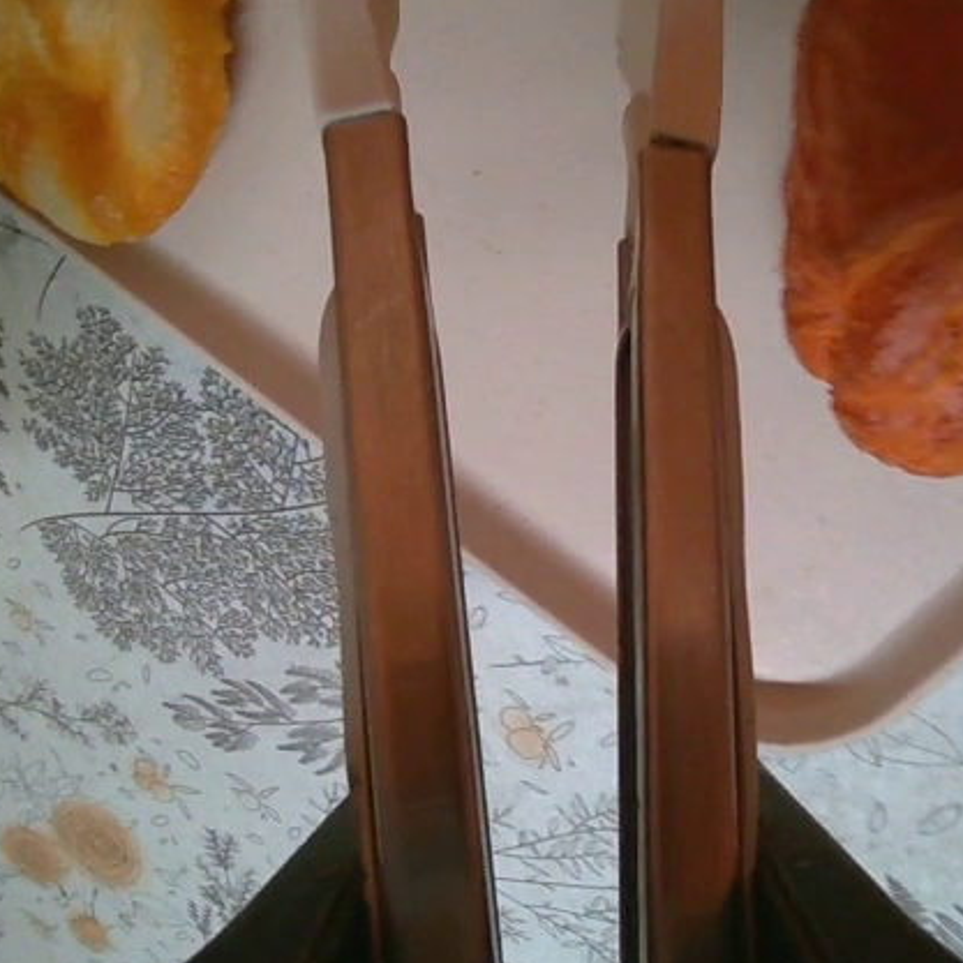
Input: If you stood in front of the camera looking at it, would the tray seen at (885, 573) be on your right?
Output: no
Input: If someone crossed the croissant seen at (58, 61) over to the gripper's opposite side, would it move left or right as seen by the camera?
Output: right
